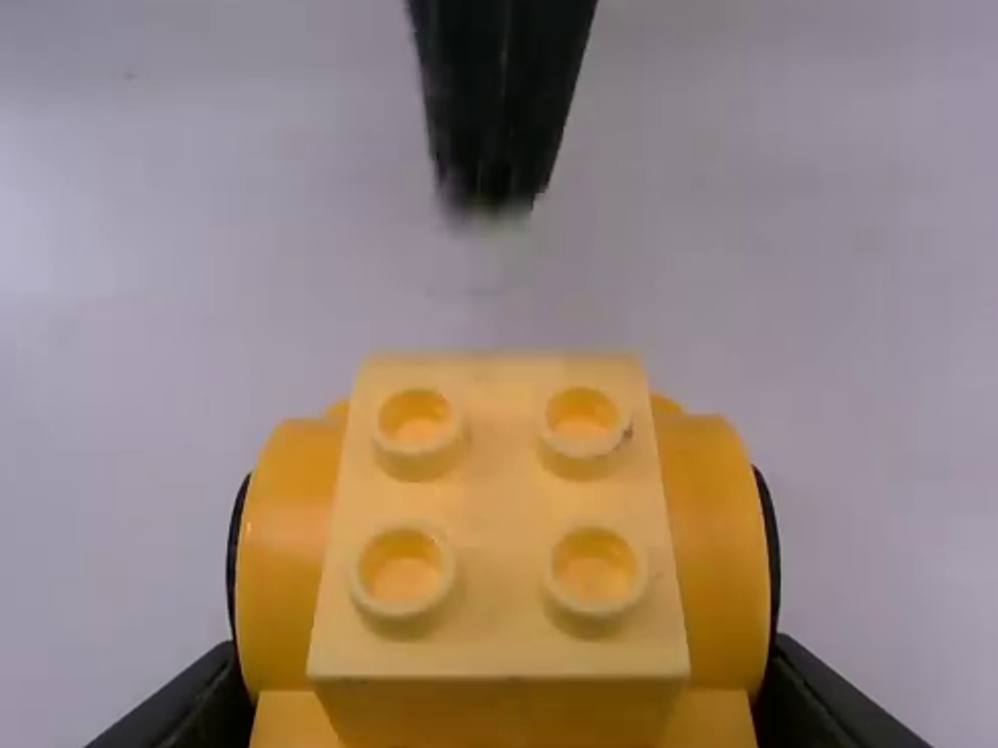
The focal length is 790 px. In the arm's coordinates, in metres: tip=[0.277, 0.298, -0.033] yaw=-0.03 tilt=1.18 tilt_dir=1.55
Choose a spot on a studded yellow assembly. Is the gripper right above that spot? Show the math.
Studded yellow assembly: pixel (500, 529)
Where the gripper would land: (507, 684)
Gap right in the image ≈ 0.000 m
Gap up in the image ≈ 0.001 m
Image right, in the arm's axes = (cos(yaw), sin(yaw)) = (cos(-0.03), sin(-0.03)) = (1.000, -0.030)
Image up, in the arm's axes = (-sin(yaw), cos(yaw)) = (0.030, 1.000)
Move = gap right × image right + gap up × image up = 0.000 × (1.000, -0.030) + 0.001 × (0.030, 1.000) = (0.000, 0.001) m
Target = tip + move = (0.277, 0.298) + (0.000, 0.001) = (0.277, 0.299) m
Length of the move = √(0.000² + 0.001²) = 0.001 m
Lined up (within 0.02 m)? 0.001 < 0.02, so yes
